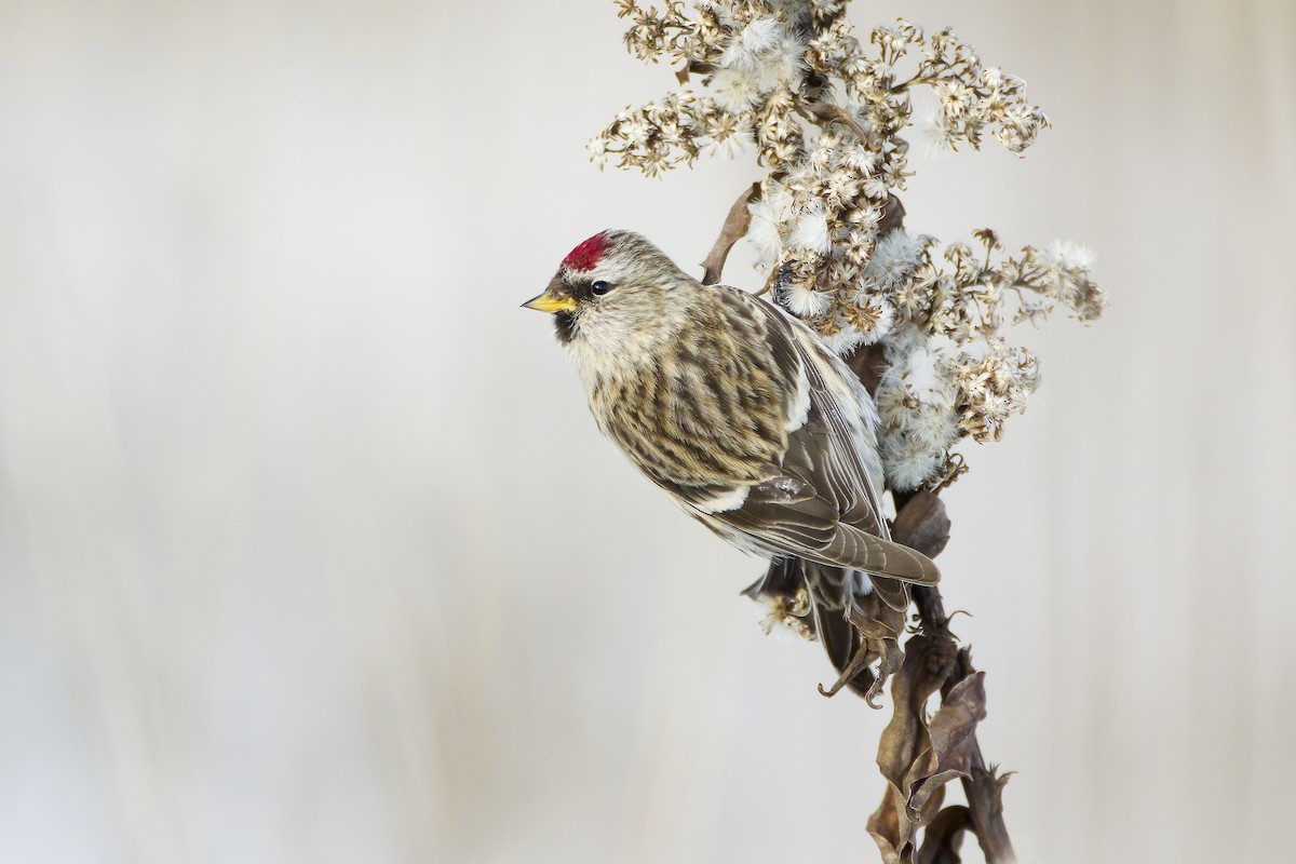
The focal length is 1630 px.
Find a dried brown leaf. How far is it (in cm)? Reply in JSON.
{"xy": [950, 740], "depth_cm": 31.3}
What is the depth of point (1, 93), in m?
0.520
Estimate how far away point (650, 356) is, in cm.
39.7
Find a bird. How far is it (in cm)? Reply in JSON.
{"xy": [737, 423], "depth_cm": 38.0}
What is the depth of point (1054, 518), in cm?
51.4
